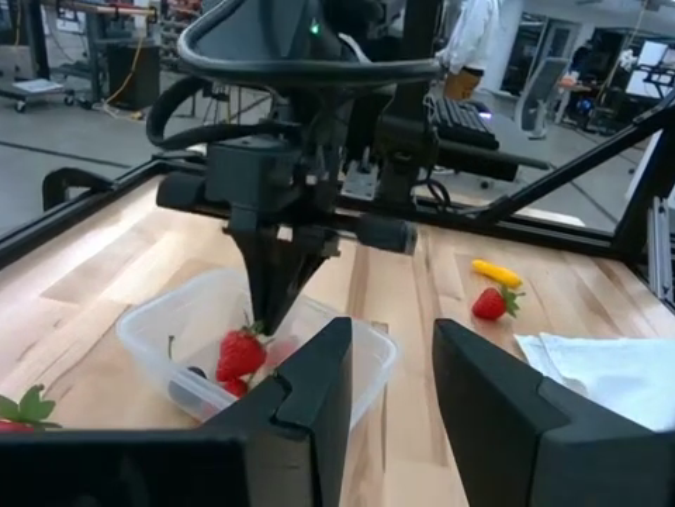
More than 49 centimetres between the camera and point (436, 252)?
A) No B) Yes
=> B
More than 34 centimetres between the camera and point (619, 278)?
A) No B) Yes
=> B
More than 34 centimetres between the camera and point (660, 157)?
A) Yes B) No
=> A
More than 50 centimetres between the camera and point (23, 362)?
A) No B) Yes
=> A
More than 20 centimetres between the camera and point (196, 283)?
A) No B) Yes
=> B
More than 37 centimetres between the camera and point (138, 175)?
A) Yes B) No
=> A
